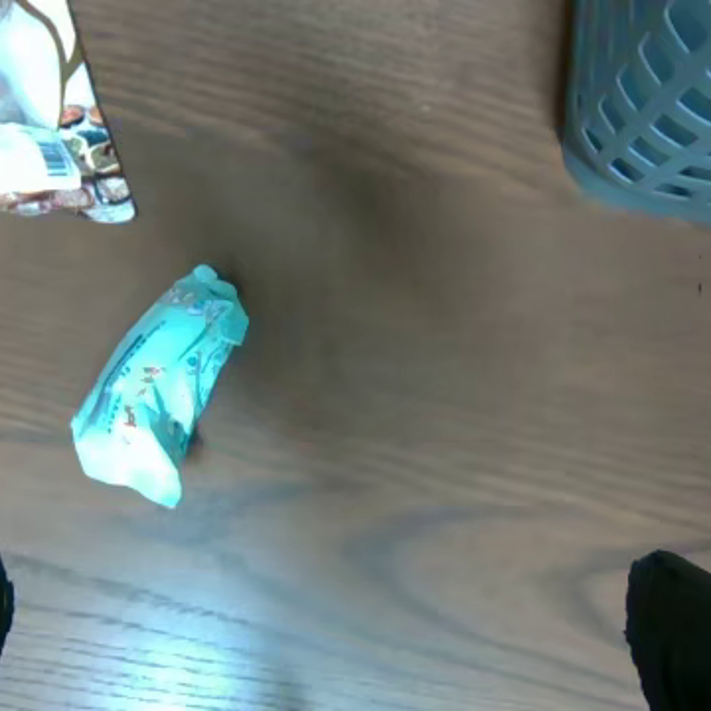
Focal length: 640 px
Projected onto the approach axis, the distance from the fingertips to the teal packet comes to 18.1 cm.
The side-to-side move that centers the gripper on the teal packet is 7.8 cm left.
